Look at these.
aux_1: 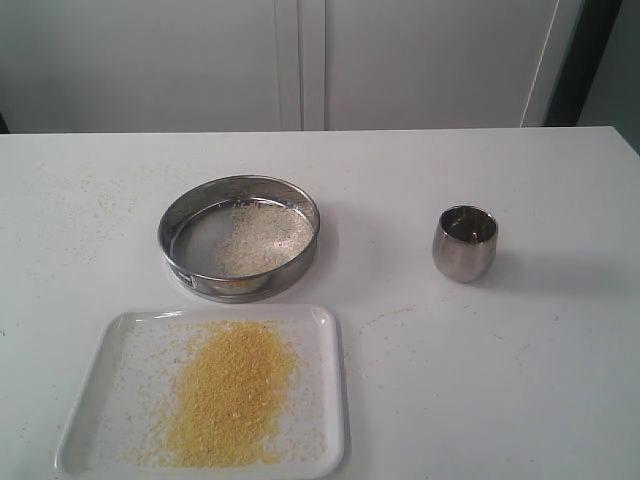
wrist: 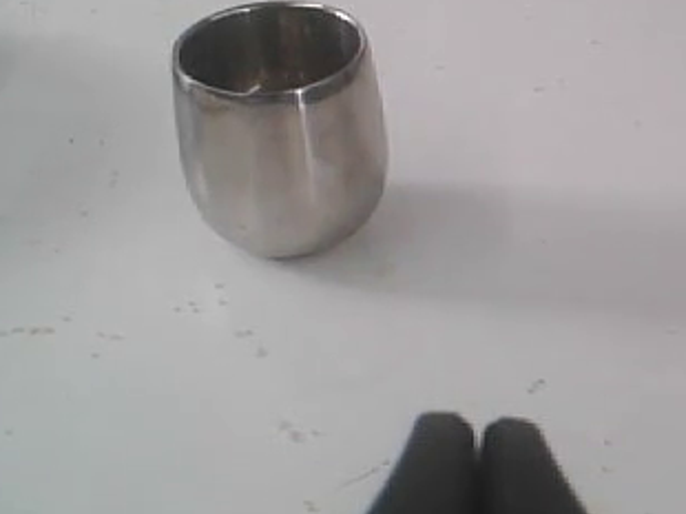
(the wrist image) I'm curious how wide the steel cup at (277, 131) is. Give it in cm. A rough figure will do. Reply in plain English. The steel cup at (277, 131) has a width of 7 centimeters.
